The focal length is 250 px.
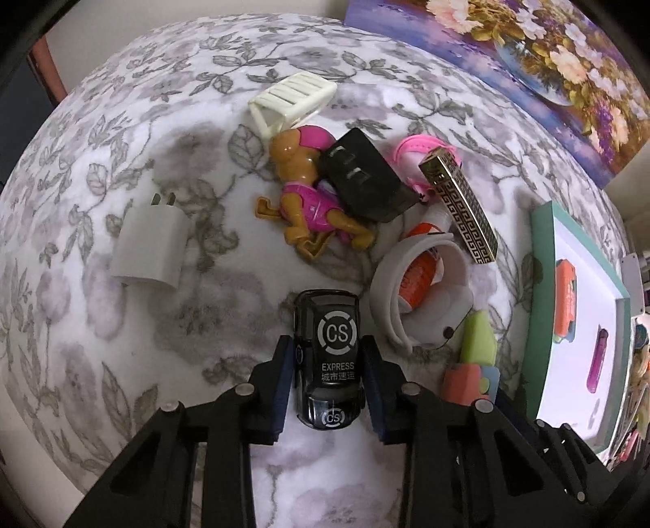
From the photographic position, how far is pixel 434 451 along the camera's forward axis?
5.0 cm

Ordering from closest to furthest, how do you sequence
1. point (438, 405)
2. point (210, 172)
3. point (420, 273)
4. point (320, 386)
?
point (438, 405), point (320, 386), point (420, 273), point (210, 172)

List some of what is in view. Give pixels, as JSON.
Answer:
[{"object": "grey floral cloth", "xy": [121, 134]}, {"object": "flower painting", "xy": [528, 61]}]

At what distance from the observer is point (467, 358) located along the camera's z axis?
0.12 m

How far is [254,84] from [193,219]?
0.15 metres

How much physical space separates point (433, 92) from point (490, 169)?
9.6cm

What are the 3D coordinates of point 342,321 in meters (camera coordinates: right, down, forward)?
(0.008, 0.018, 0.105)

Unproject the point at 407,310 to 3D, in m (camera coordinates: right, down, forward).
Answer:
(0.043, 0.016, 0.122)

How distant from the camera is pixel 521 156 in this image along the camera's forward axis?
19.3 cm

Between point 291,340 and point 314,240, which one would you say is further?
point 314,240

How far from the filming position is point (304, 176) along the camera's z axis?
12.4 cm

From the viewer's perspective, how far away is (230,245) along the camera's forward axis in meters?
0.14

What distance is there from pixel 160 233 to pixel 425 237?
132 mm

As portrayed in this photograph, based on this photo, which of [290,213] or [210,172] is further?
[210,172]

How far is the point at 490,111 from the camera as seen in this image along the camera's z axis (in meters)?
0.21

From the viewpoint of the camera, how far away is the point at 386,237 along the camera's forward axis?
14.7cm

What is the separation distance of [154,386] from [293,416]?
8.4 cm

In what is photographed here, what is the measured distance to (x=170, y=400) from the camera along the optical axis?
11.0 centimetres
